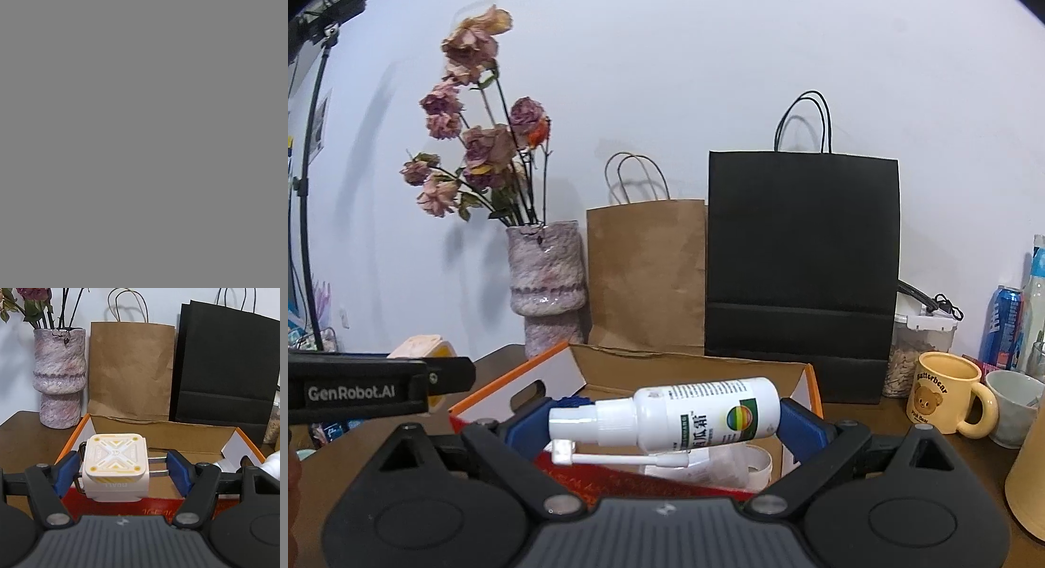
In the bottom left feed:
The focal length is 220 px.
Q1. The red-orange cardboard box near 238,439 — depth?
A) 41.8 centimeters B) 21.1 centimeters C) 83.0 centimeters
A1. A)

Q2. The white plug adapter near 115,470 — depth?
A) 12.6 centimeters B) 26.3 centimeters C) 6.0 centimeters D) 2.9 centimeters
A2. A)

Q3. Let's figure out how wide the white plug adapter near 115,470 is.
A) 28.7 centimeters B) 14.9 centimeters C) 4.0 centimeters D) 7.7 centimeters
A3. C)

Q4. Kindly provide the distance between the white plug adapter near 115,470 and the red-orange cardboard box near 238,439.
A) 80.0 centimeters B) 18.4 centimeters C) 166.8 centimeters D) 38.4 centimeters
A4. D)

